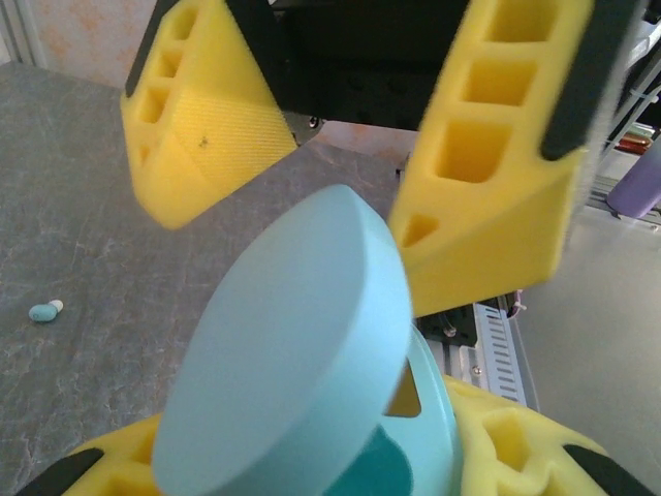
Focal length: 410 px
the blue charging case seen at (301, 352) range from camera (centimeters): 5.5
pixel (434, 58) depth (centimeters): 11.9
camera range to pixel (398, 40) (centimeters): 12.0
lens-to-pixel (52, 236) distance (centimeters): 45.5
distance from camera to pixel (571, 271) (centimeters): 60.9
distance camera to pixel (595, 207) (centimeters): 75.8
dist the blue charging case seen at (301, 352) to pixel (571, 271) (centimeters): 66.9
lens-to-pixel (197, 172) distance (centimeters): 11.5
